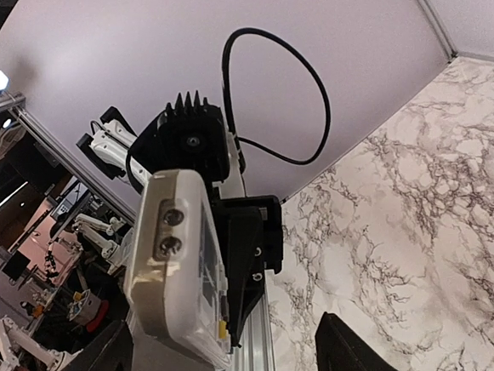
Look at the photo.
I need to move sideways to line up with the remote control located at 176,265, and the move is 12 mm to the left.
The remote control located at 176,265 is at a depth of 67 mm.
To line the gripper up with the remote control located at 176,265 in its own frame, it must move 41 mm up.
